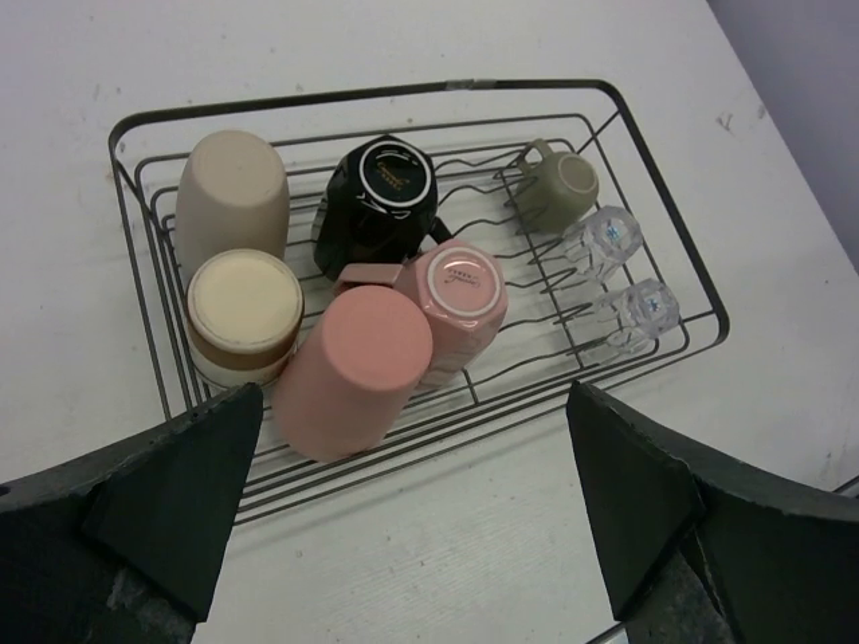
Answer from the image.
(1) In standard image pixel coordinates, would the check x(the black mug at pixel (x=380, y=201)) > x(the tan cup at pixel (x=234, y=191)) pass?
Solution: yes
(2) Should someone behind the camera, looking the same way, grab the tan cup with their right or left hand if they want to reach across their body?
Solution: right
